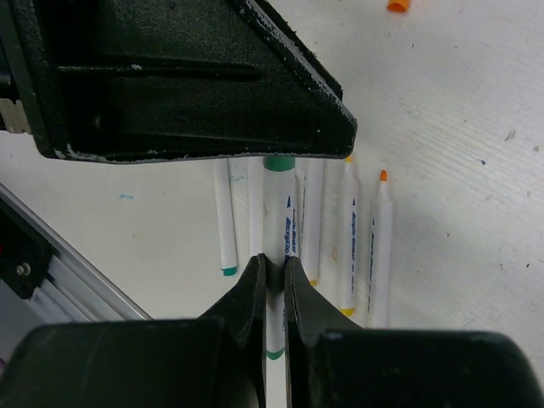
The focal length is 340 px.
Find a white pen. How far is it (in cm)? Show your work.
Location: (382, 204)
Endpoints: (369, 248), (390, 249)
Apparent size = sqrt((390 - 369)^2 + (249 - 248)^2) = 21 px
Actual size: about 1.3 cm
Distance = focal length * actual size / apparent size = 340 * 1.3 / 21 = 21.0 cm
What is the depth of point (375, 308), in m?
0.23
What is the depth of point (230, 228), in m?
0.26
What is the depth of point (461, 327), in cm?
21.1
